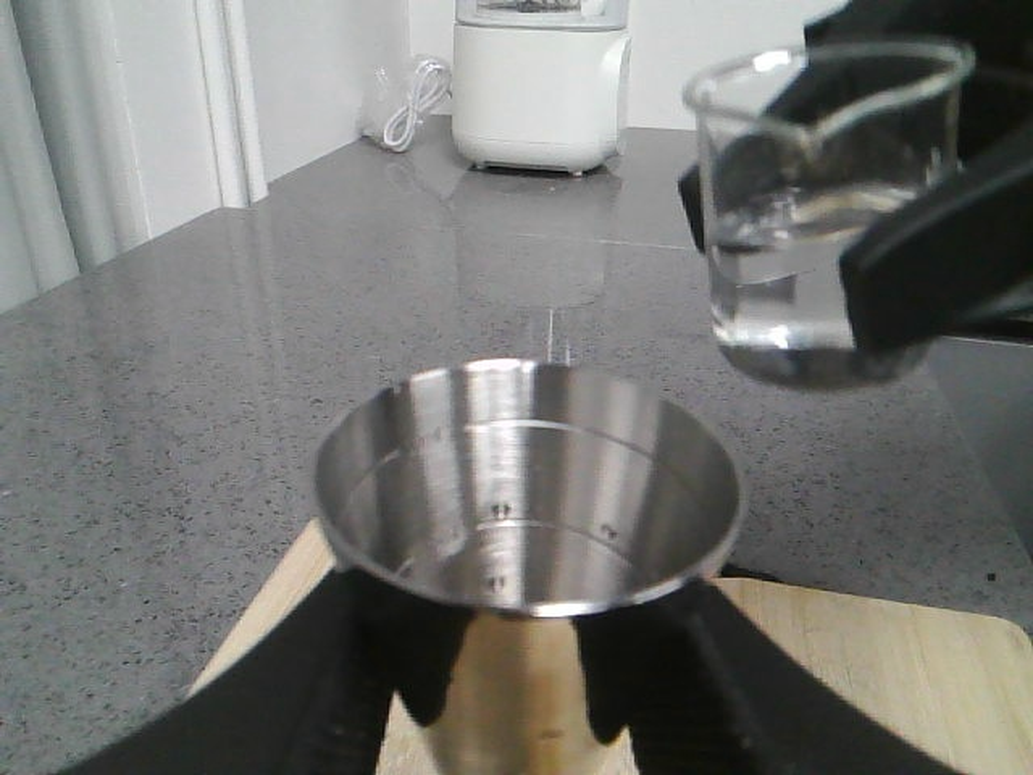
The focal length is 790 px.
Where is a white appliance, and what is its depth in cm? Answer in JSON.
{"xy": [541, 79], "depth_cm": 90.7}
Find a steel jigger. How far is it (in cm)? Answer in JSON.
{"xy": [531, 486], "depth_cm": 11.1}
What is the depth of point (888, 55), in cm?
15.7
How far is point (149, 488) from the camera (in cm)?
38.3
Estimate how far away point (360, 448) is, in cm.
9.7
